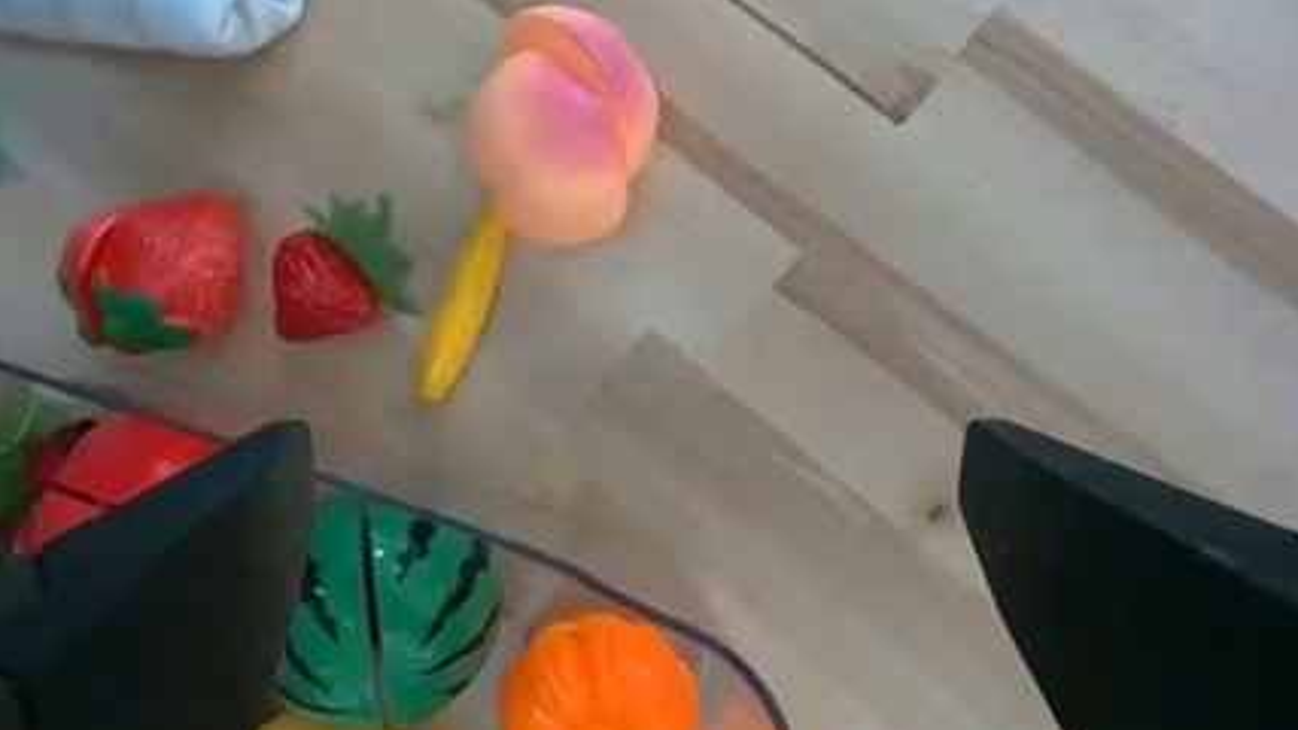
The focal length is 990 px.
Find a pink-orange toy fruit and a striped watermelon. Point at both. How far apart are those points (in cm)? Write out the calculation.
Pink-orange toy fruit: at (566, 98), depth ≈ 24.9 cm
Striped watermelon: at (390, 637), depth ≈ 22.6 cm
Gap across the image ≈ 13.4 cm
Depth gap = 24.9 - 22.6 = 2.3 cm
Straight-line distance = √(gap across the image² + depth gap²) = √(13.4² + 2.3²) = 13.6 cm
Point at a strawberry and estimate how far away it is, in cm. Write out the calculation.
Position in the image: (345, 266)
Opposite edges: (272, 278), (407, 255)
Size in the image = √((407 - 272)² + (278 - 255)²) = 137 px
Real size ≈ 3.7 cm
Depth = focal length × real size / size in the image = 990 × 3.7 / 137 = 26.7 cm
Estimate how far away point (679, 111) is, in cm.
28.6
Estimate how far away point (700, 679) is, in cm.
27.7
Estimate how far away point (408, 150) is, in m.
0.294
